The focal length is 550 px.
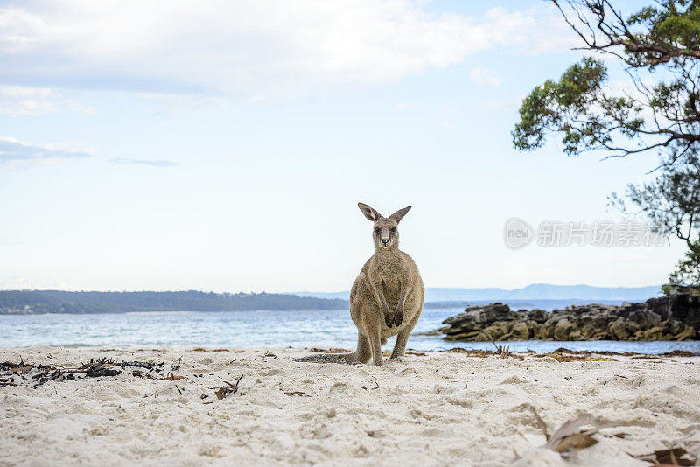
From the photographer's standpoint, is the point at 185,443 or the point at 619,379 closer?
the point at 185,443

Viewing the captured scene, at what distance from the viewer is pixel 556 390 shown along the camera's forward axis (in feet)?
13.7

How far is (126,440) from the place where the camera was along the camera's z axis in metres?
3.17

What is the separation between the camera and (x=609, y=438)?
2914mm

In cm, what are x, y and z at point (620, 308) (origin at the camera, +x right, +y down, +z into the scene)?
(1001, 276, 2038)

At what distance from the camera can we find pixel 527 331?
18.5 metres

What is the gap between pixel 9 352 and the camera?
298 inches

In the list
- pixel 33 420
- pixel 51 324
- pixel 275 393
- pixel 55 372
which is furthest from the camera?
pixel 51 324

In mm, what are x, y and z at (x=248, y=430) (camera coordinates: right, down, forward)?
(-610, 1190, 3326)

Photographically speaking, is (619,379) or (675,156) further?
(675,156)

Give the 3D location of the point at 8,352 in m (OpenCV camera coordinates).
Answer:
(-4.70, 1.64, 7.59)

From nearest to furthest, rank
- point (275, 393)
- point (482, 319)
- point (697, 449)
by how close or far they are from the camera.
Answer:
point (697, 449)
point (275, 393)
point (482, 319)

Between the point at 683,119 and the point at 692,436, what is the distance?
12452 millimetres

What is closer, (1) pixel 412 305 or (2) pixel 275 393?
(2) pixel 275 393

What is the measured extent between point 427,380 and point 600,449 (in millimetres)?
2402

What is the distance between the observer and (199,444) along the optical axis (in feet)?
9.95

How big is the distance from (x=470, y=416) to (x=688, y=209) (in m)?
17.4

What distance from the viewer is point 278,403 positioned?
403cm

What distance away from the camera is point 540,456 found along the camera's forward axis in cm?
245

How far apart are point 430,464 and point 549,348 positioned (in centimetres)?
1281

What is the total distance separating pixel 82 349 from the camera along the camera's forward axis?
9.16 meters

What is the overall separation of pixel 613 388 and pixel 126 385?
156 inches

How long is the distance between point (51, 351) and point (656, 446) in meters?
7.80
